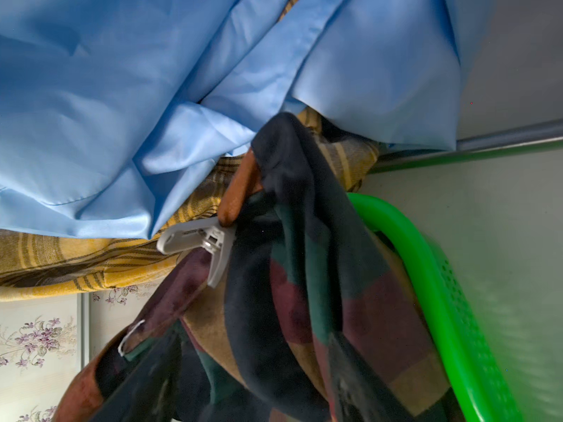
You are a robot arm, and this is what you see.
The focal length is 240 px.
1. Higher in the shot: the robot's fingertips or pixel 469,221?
pixel 469,221
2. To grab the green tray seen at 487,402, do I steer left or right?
right
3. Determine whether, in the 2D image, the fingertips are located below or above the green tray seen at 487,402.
above
